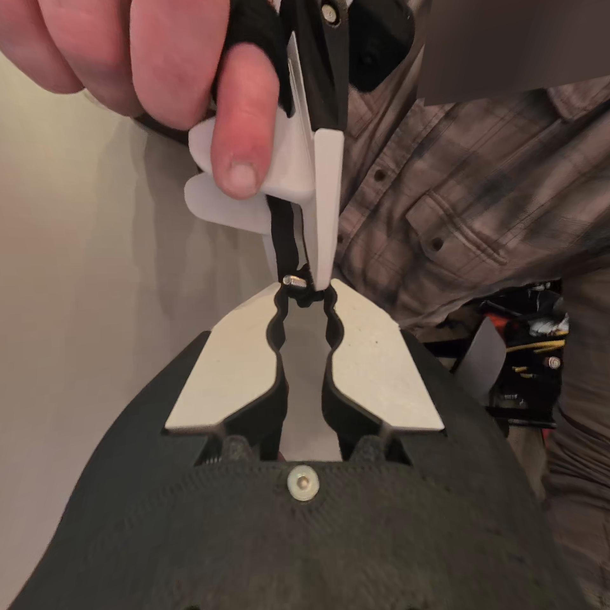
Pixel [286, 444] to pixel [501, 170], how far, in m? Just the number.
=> 0.354
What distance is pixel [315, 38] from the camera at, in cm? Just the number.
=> 9.5
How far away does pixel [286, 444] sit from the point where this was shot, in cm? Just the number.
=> 29.9
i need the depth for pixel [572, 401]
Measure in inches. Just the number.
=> 8.7
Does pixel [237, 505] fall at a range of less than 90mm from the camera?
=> yep
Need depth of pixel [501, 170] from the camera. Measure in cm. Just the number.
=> 23.0
